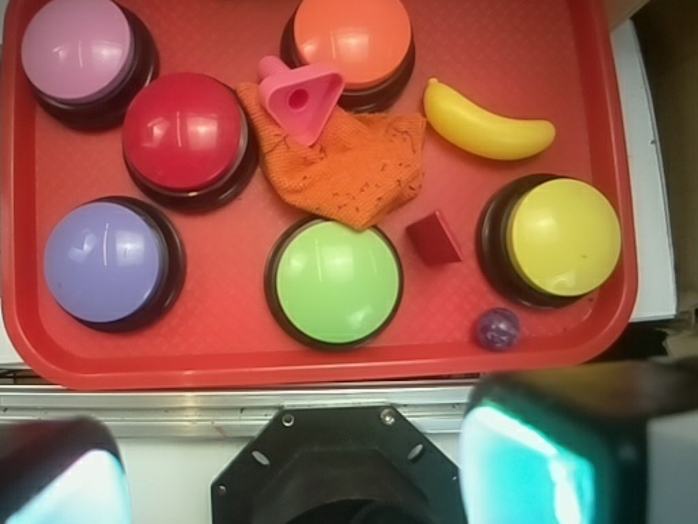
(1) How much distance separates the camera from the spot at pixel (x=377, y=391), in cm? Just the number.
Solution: 27.9
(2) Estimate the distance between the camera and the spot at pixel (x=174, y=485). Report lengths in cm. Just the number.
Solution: 26.6
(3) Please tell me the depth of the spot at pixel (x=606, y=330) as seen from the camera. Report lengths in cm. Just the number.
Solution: 30.2
